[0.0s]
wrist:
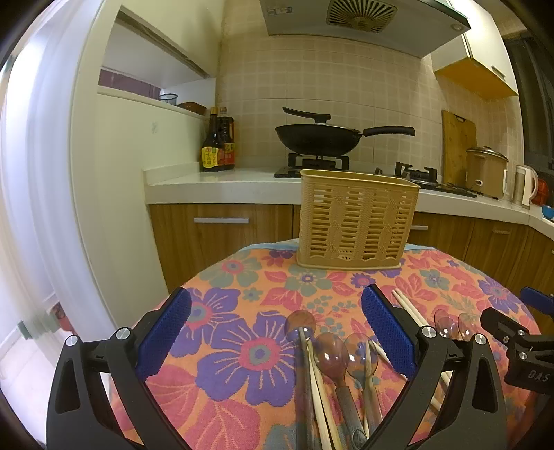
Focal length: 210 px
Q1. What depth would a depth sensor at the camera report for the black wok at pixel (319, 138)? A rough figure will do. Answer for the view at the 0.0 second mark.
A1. About 0.62 metres

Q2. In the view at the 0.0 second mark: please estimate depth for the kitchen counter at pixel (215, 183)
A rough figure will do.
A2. About 0.48 metres

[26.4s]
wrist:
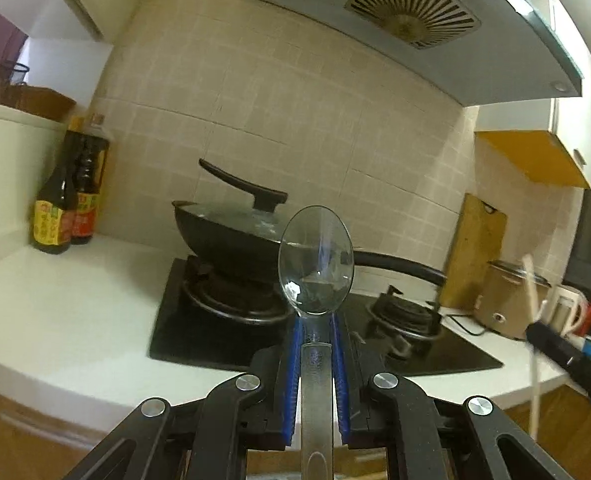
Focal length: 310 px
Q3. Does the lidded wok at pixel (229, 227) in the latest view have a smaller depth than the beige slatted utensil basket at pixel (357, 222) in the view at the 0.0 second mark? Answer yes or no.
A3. No

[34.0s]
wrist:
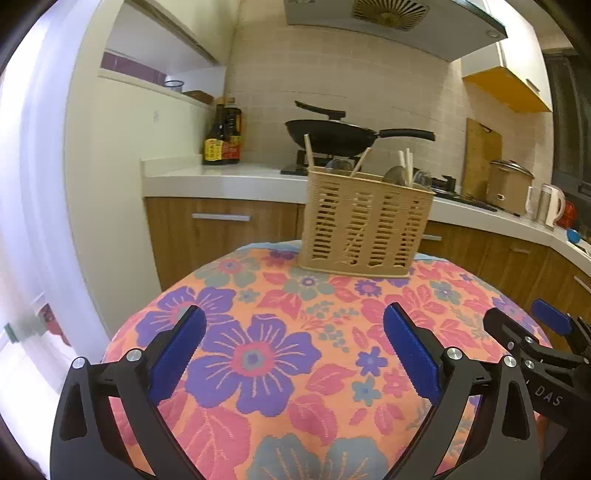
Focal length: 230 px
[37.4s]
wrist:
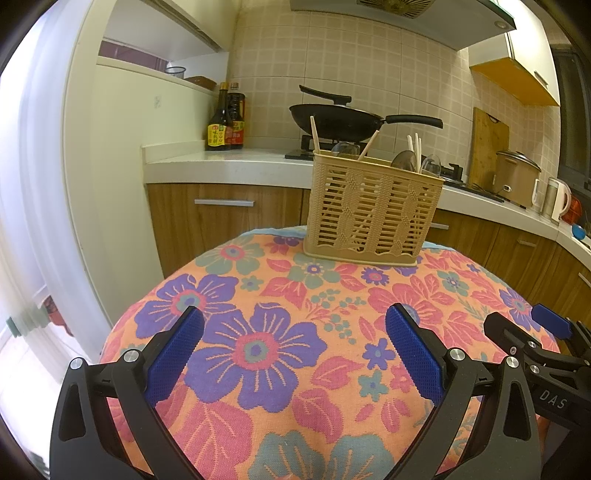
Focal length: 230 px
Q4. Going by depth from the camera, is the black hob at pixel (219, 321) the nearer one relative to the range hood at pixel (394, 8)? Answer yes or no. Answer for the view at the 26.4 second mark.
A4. Yes

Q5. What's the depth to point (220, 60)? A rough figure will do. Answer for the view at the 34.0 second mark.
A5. About 0.74 metres

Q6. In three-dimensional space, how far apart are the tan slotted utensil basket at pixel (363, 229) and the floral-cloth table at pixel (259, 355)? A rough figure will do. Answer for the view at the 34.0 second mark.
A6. About 0.21 metres

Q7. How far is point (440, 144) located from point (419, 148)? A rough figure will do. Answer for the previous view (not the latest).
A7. About 0.14 metres

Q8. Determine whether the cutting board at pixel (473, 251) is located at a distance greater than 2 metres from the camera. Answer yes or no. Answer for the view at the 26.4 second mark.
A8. No

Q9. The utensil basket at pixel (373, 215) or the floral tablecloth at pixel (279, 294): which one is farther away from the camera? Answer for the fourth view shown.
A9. The utensil basket

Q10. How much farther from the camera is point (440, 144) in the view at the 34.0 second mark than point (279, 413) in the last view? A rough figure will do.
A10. 0.79 metres

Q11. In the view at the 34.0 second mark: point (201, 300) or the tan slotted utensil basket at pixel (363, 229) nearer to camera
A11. Point (201, 300)

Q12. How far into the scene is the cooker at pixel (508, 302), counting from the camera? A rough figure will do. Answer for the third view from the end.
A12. About 0.82 metres

